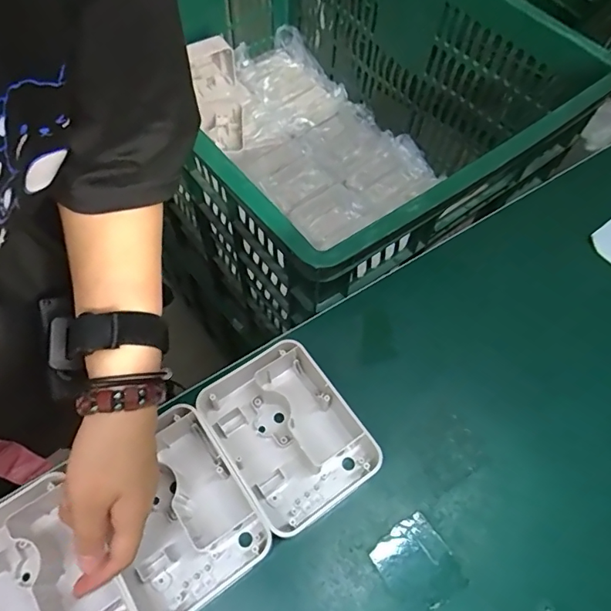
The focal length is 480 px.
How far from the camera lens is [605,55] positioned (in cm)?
52.8

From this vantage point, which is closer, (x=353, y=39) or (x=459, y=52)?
(x=459, y=52)

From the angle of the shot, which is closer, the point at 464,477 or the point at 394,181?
the point at 464,477

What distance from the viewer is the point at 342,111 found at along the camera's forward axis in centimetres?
91.2

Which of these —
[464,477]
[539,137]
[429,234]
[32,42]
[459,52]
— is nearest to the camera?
[32,42]

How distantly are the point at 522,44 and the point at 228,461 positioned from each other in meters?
0.646

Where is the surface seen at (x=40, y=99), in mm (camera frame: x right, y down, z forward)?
(-121, -94, 218)

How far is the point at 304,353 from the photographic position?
395 millimetres

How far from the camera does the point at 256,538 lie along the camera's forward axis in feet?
1.180

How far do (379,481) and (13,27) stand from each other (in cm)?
35.8

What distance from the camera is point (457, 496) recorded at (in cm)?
37.8

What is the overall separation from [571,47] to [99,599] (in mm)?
703

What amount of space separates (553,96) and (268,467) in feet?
1.769

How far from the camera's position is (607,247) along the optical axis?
0.481 metres

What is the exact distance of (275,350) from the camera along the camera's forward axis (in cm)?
40.0

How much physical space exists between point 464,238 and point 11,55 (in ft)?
1.594

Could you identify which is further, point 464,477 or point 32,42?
point 464,477

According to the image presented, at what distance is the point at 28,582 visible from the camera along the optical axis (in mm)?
344

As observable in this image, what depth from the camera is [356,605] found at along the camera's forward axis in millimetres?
344

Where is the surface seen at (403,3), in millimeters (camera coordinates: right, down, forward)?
(147, -451, 715)

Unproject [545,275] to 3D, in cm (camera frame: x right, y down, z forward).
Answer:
(26.5, -3.4, 53.0)

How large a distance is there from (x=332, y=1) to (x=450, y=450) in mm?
804

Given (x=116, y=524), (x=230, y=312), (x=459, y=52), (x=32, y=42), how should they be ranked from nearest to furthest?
(x=32, y=42)
(x=116, y=524)
(x=459, y=52)
(x=230, y=312)
